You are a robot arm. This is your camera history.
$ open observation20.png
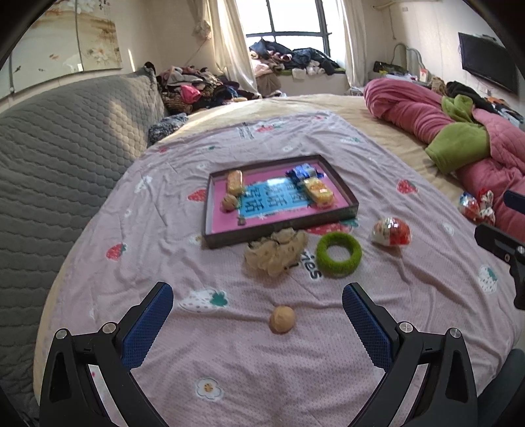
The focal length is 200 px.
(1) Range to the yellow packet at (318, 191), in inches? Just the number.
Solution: 15.8
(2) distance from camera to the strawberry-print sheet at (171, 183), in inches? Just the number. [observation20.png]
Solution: 22.4
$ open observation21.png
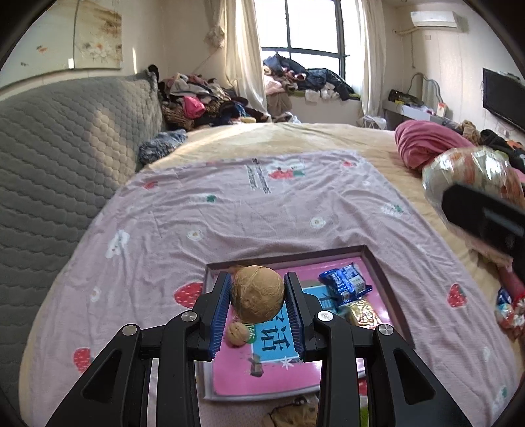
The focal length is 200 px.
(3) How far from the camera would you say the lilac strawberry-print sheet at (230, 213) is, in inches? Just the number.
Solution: 19.1
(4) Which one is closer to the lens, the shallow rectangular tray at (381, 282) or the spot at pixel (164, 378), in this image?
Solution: spot at pixel (164, 378)
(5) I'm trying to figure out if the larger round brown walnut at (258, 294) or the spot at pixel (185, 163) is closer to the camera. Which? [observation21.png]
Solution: larger round brown walnut at (258, 294)
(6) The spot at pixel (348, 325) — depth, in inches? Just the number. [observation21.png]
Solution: 2.8
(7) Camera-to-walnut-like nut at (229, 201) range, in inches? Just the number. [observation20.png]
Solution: 16.8
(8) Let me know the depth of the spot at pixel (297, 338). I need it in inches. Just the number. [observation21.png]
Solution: 3.0
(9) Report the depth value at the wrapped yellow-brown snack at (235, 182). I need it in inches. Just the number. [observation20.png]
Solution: 18.6
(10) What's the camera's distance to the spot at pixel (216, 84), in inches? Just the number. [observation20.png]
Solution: 66.9
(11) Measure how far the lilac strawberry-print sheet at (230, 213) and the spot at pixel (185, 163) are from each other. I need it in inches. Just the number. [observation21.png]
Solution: 18.3
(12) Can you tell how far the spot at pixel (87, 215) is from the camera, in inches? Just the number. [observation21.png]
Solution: 21.0
